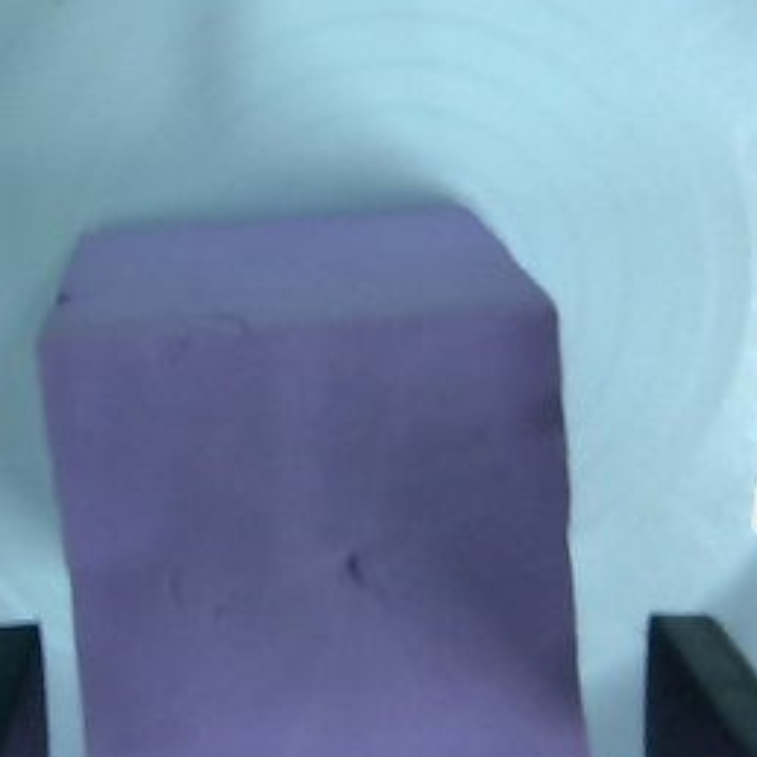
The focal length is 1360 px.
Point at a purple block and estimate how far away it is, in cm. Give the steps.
Location: (303, 409)
Endpoints: (65, 547), (567, 491)
Apparent size = √((567 − 65)² + (547 − 491)²) = 505 px
Real size ≈ 6.0 cm
Distance from the camera = focal length × real size ÷ apparent size = 1360 × 6.0 ÷ 505 = 16.2 cm
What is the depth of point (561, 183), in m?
0.22
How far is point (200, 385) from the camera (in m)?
0.16
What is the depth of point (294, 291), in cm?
17.1
